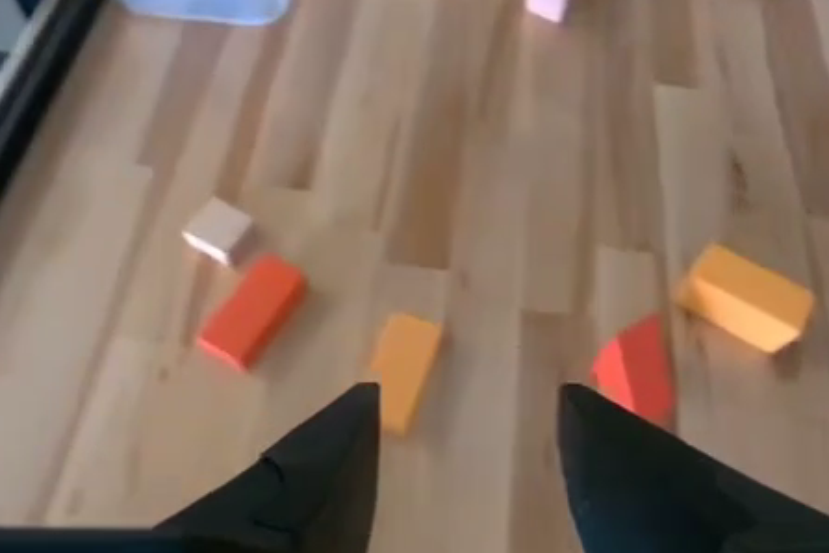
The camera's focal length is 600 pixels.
End to end, the orange block seen at (243, 323) spans about 0.064 m.
Measured in 3D, the distance from the orange bar seen at (408, 338) to the orange block seen at (243, 323) is 0.089 m.
The estimated width of the orange block seen at (243, 323) is 0.030 m.
